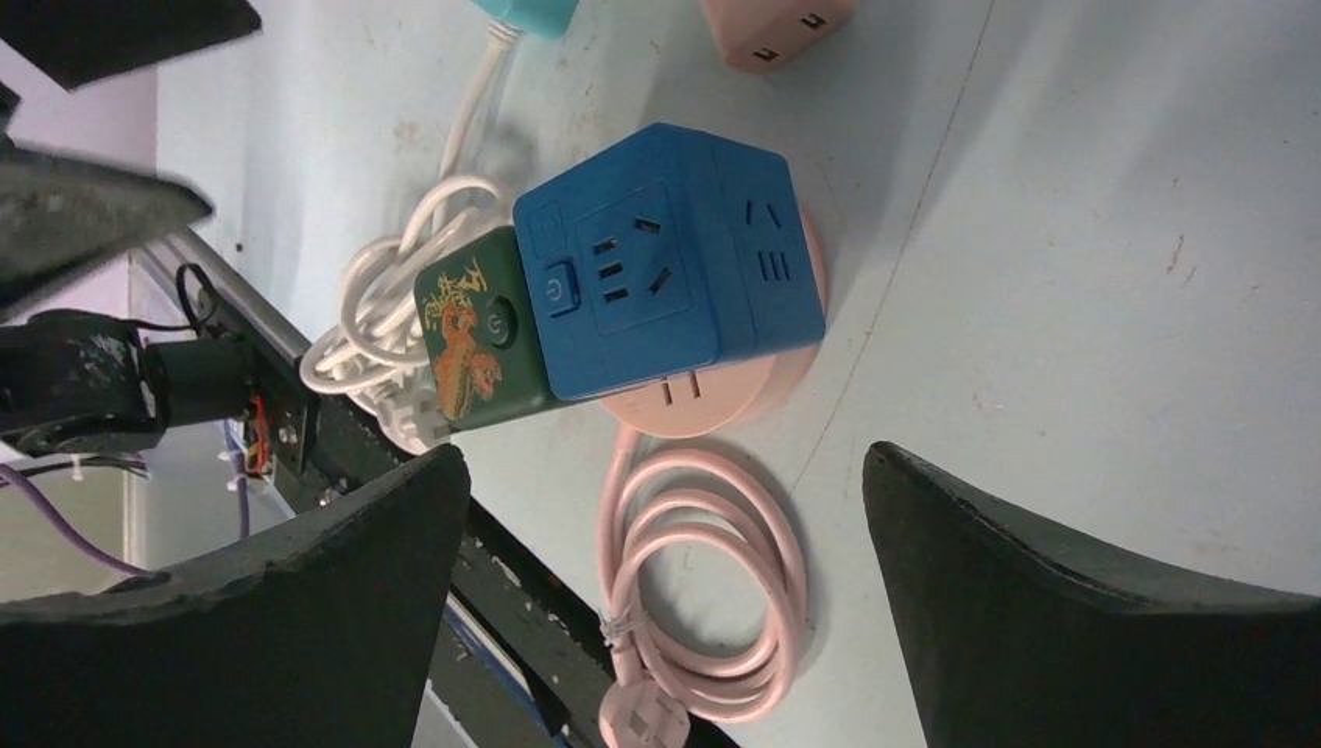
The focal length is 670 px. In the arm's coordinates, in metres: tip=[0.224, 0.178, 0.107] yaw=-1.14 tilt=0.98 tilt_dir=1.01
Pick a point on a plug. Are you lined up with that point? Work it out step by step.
Plug: pixel (644, 717)
Spot straight below the gripper: (855, 399)
Offset right in the image ≈ -0.080 m
Offset up in the image ≈ -0.137 m
Image right, in the arm's axes = (cos(yaw), sin(yaw)) = (cos(-1.14), sin(-1.14)) = (0.418, -0.909)
Image up, in the arm's axes = (-sin(yaw), cos(yaw)) = (0.909, 0.418)
Move = offset right × image right + offset up × image up = -0.080 × (0.418, -0.909) + (-0.137) × (0.909, 0.418) = (-0.158, 0.015) m
New position = tip + move = (0.224, 0.178) + (-0.158, 0.015) = (0.066, 0.193) m
Distance to move = √((-0.158)² + 0.015²) = 0.159 m
Lined up (within 0.02 m)? 0.159 ≥ 0.02, so no
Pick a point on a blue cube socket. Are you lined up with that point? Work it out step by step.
Blue cube socket: pixel (662, 242)
Spot straight below the gripper: (855, 399)
Offset right in the image ≈ -0.010 m
Offset up in the image ≈ 0.048 m
Image right, in the arm's axes = (cos(yaw), sin(yaw)) = (cos(-1.14), sin(-1.14)) = (0.418, -0.909)
Image up, in the arm's axes = (-sin(yaw), cos(yaw)) = (0.909, 0.418)
Move = offset right × image right + offset up × image up = -0.010 × (0.418, -0.909) + 0.048 × (0.909, 0.418) = (0.039, 0.029) m
New position = tip + move = (0.224, 0.178) + (0.039, 0.029) = (0.263, 0.207) m
Distance to move = √(0.039² + 0.029²) = 0.049 m
Lined up (within 0.02 m)? 0.049 ≥ 0.02, so no
